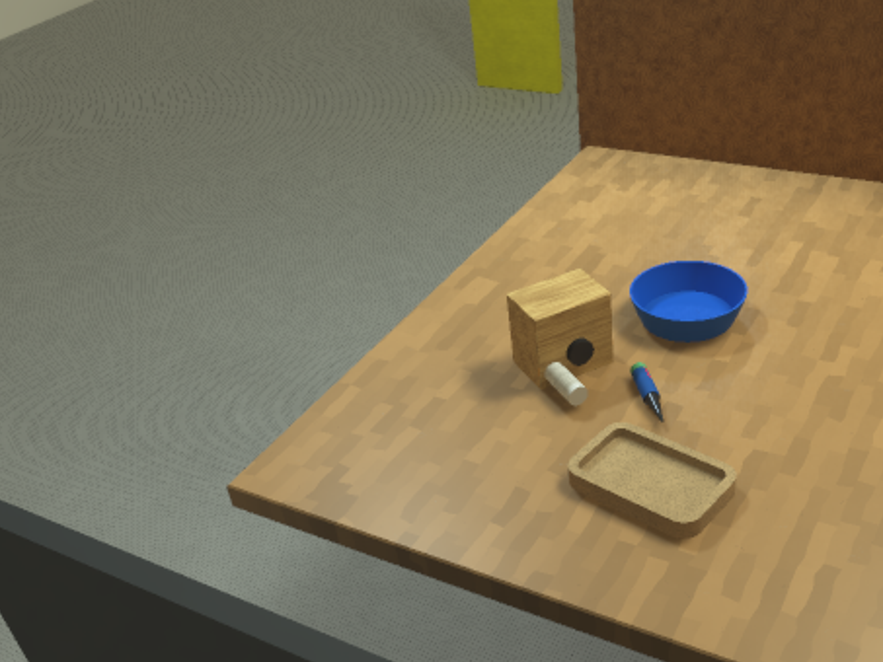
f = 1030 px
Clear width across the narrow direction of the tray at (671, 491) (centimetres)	7
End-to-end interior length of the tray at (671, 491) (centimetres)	12
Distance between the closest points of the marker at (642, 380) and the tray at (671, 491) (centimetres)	3
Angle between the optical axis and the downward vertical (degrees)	57
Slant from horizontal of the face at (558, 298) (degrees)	0
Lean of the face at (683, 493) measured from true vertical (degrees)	90
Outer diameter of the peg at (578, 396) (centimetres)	2
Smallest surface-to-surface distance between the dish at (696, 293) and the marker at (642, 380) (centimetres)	6
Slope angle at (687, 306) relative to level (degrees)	0
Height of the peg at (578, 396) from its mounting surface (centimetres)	5
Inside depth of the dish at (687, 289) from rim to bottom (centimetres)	3
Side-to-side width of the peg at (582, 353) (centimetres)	3
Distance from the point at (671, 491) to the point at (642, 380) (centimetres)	16
